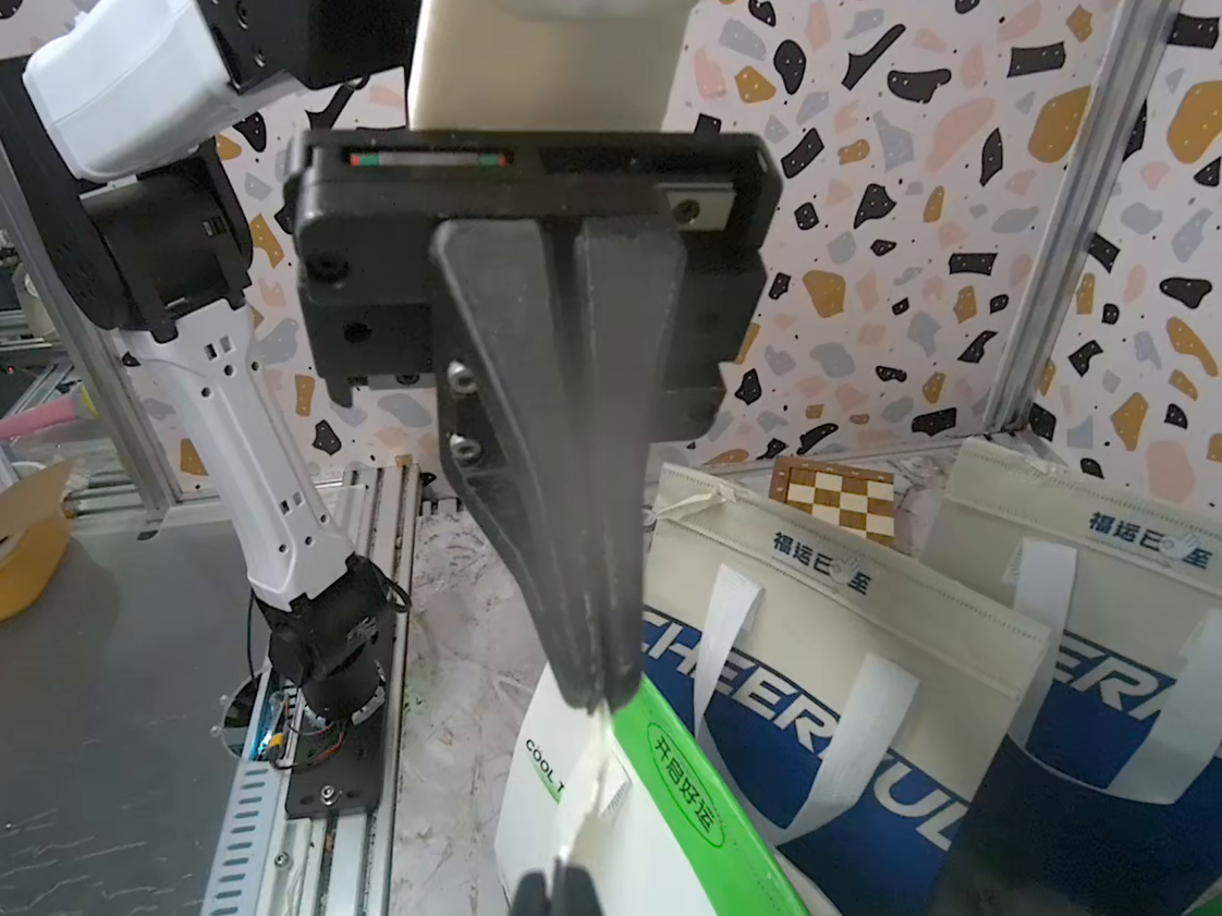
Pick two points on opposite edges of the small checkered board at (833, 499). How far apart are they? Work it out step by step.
True size ≈ 12.0 cm
Edge pixels: (770, 489), (894, 510)
Size in the image = sqrt((894 - 770)^2 + (510 - 489)^2) = 126 px
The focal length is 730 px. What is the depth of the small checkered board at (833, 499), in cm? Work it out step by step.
Distance from the camera = focal length * true size / size in the image = 730 * 12.0 / 126 = 69.5 cm
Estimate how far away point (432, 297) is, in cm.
13.7
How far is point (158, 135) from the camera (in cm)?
31.1
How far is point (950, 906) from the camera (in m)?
0.48
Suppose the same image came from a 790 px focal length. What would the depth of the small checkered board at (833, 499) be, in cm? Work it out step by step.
Distance from the camera = focal length * true size / size in the image = 790 * 12.0 / 126 = 75.2 cm
